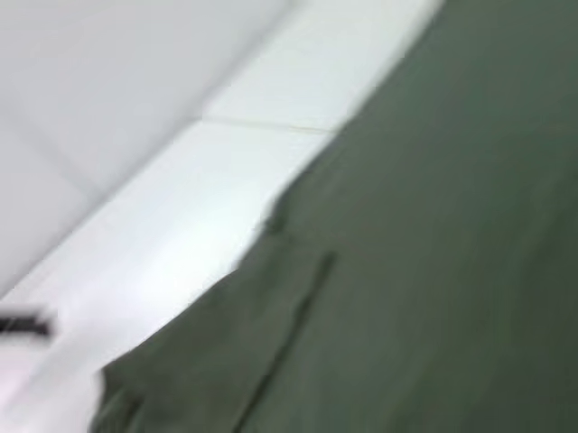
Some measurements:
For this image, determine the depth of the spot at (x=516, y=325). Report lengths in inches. 13.5 inches
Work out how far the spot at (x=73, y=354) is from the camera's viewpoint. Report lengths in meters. 0.567 meters
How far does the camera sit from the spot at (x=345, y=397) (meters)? 0.361 meters
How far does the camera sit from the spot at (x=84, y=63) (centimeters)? 77.0 centimeters
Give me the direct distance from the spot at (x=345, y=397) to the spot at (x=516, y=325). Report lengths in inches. 4.6 inches
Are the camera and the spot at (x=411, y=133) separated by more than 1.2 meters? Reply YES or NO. NO
